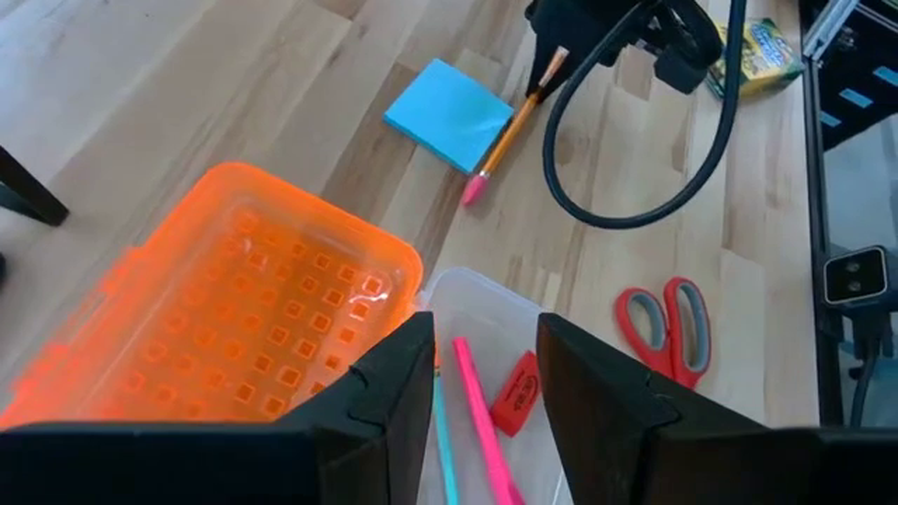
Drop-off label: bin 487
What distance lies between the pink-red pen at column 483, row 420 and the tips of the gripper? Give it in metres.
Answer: approximately 0.175 m
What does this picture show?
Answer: A black gripper is over a wooden tabletop with an orange basket, a clear container of stationery, a blue sticky note pad, a pencil and a pair of red-handled scissors.
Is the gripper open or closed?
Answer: It is open.
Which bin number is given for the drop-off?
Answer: Bin 487
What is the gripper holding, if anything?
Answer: Nothing.
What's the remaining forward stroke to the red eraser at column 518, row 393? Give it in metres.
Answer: approximately 0.135 m
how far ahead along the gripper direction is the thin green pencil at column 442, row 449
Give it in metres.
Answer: approximately 0.110 m
